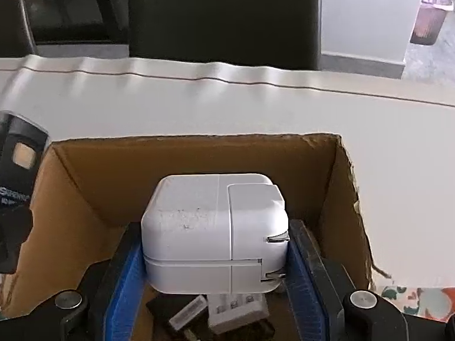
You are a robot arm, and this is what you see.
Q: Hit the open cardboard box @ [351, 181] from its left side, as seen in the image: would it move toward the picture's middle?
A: no
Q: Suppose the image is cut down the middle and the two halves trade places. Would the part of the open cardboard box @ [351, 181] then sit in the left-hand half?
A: yes
